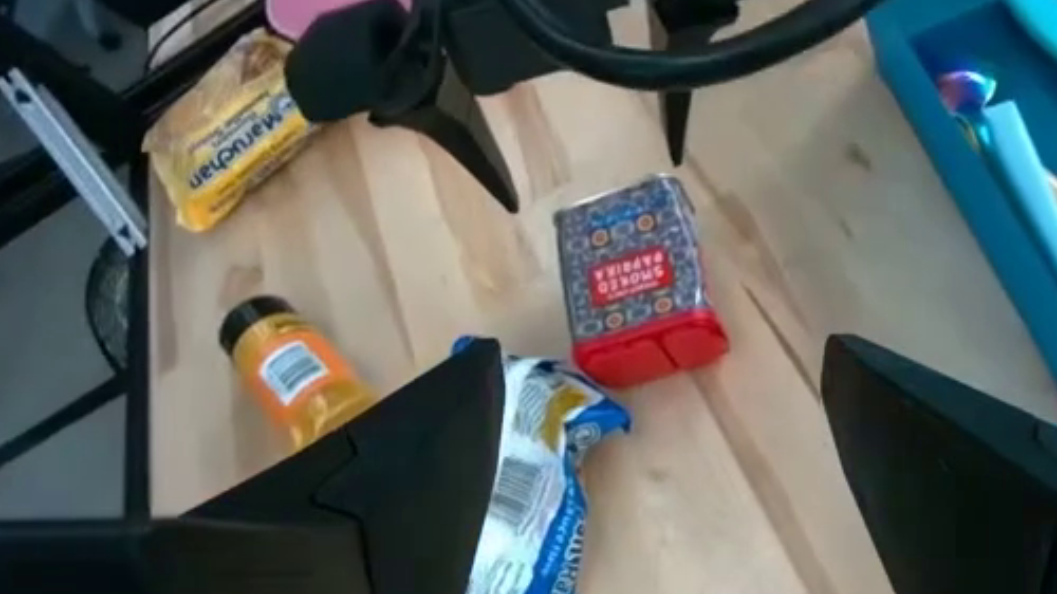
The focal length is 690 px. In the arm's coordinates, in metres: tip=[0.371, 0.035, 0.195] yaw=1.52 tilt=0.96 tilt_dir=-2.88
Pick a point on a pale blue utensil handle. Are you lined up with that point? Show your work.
Pale blue utensil handle: at (1043, 11)
Going straight down, the gripper lands at: (850, 545)
Error right in the picture ≈ 0.130 m
Error up in the picture ≈ 0.231 m
Picture right, in the arm's axes = (cos(yaw), sin(yaw)) = (cos(1.52), sin(1.52)) = (0.051, 0.999)
Picture up, in the arm's axes = (-sin(yaw), cos(yaw)) = (-0.999, 0.051)
Move = error right · picture right + error up · picture up = 0.130 · (0.051, 0.999) + 0.231 · (-0.999, 0.051) = (-0.224, 0.142) m
Goal = tip + move = (0.371, 0.035) + (-0.224, 0.142) = (0.147, 0.177) m
Length of the move = √((-0.224)² + 0.142²) = 0.265 m
Lined up (within 0.02 m)? 0.265 ≥ 0.02, so no
